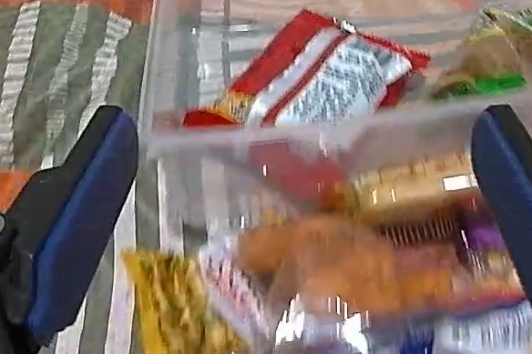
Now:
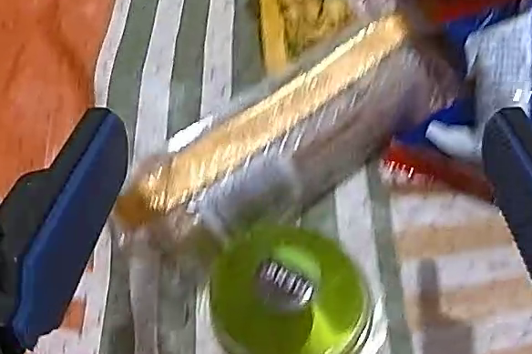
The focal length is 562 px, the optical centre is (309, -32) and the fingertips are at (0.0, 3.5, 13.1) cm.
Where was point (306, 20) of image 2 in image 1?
[189, 348]
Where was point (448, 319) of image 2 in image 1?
out of view
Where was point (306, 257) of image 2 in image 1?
out of view
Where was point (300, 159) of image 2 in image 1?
out of view
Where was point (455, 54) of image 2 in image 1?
out of view
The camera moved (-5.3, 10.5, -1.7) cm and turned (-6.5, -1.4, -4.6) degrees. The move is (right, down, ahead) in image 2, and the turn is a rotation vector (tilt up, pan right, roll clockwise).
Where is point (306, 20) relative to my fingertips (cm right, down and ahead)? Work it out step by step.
In image 1: (189, 348)
Lens distortion: too large to triangulate
Depth ≈ 21.3 cm
Right of the camera = (x - centre x) * depth / focal length = (306 - 309) * 21.3 / 562 = -0.1 cm
Down from the camera = (y - centre y) * depth / focal length = (20 - (-32)) * 21.3 / 562 = 2.0 cm
Offset = (right, down, depth) - fingertips = (-0.1, 2.0, 21.3) - (0.0, 3.5, 13.1) = (-0.1, -1.5, 8.2) cm
Between the fingers? no
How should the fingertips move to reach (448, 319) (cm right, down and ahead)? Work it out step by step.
In image 1: out of view, so can't triangulate
Depth ≈ 14.5 cm
Right of the camera ≈ 4.3 cm
Down from the camera ≈ 10.9 cm
Offset = (right, down, depth) - fingertips = (4.3, 10.9, 14.5) - (0.0, 3.5, 13.1) = (4.3, 7.4, 1.4) cm
Between the fingers? no
